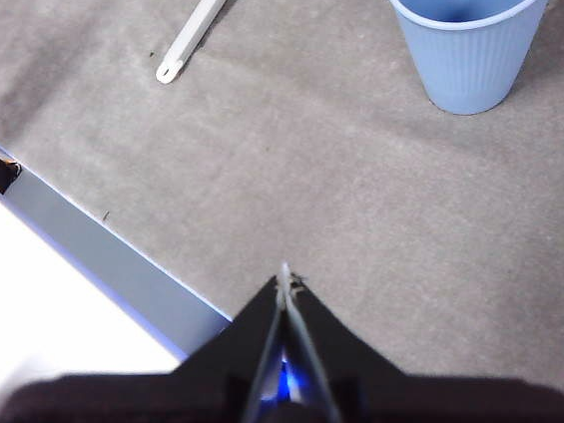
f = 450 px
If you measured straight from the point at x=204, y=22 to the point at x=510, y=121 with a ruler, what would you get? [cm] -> 27.2
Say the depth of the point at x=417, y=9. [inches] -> 10.6
